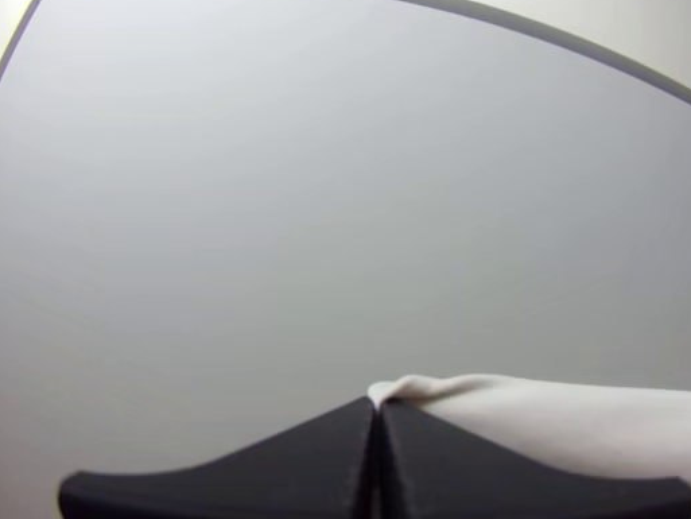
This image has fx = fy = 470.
What is the distance between the surface at (266, 204) and the large pale grey panel near (365, 186), measured point to point in inches? 5.2
Need depth of the large pale grey panel near (365, 186) from the camera. Measure in inches. 23.7
Let me know whether the surface at (266, 204) is farther from the camera than 50 inches. Return a boolean. False
Can you tell how far the surface at (620, 77) is from the camera in inches? 25.6
